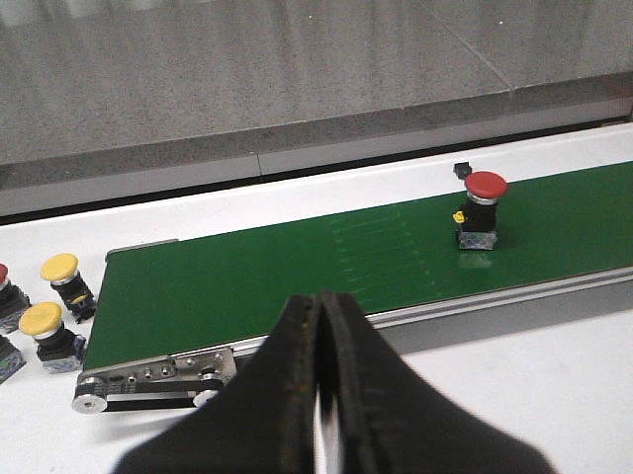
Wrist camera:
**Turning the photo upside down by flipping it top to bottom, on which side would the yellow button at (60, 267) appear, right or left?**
Left.

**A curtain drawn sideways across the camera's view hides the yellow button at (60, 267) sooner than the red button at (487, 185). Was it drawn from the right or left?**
Left.

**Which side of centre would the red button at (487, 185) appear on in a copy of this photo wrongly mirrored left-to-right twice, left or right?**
Right.

